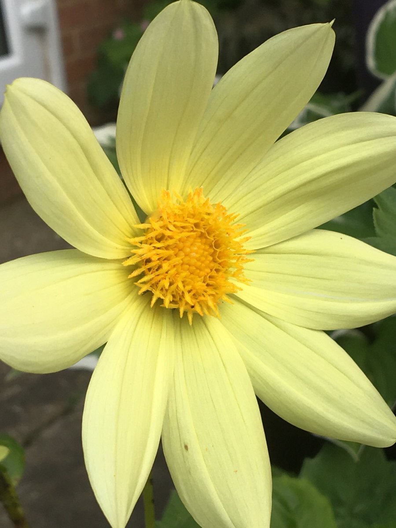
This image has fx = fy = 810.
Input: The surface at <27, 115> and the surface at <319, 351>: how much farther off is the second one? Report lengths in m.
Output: 0.020 metres
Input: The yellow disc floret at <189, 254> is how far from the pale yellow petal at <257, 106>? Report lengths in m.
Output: 0.031 metres
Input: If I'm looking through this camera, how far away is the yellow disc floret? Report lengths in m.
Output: 0.156 metres
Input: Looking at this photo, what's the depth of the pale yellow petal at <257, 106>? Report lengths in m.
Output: 0.148 metres
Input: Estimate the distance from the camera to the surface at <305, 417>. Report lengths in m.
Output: 0.147 metres
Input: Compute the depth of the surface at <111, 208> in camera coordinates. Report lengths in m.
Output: 0.146 metres
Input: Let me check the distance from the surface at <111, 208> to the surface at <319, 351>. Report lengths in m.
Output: 0.047 metres
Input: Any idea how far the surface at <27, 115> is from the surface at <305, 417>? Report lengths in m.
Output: 0.072 metres
